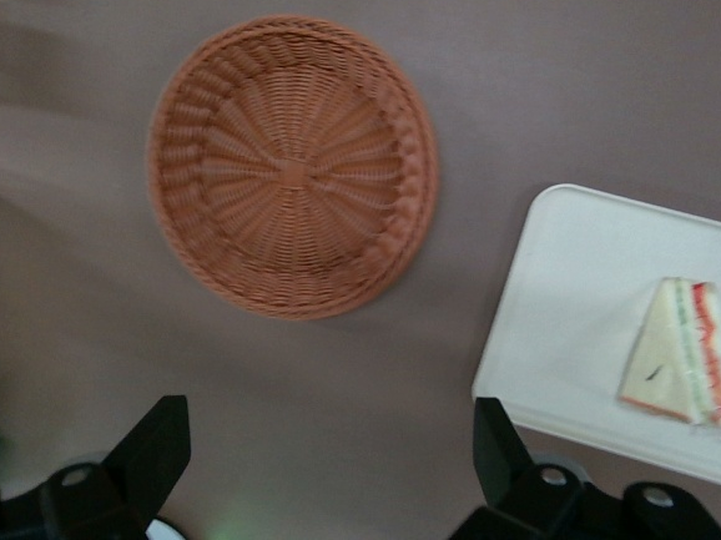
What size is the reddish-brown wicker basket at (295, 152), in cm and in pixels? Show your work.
Real size ≈ 29.0 cm
Edges: (293, 16), (293, 318)
Size in the image = 318 - 16 = 302 px
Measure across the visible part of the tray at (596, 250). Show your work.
Real size ≈ 26.8 cm
Edges: (616, 453), (686, 215)
Size in the image = √((686 - 616)² + (453 - 215)²) = 248 px
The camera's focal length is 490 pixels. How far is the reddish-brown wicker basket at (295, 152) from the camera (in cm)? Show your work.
Distance = focal length × real size / size in the image = 490 × 29.0 / 302 = 47.1 cm
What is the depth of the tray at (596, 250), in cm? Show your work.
Distance = focal length × real size / size in the image = 490 × 26.8 / 248 = 53.0 cm
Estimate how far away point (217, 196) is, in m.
0.53
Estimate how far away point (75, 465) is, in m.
0.11
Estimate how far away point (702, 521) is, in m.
0.09
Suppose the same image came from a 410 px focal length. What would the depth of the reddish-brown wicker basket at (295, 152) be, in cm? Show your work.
Distance = focal length × real size / size in the image = 410 × 29.0 / 302 = 39.4 cm
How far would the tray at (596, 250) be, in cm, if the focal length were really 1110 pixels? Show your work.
Distance = focal length × real size / size in the image = 1110 × 26.8 / 248 = 120.0 cm
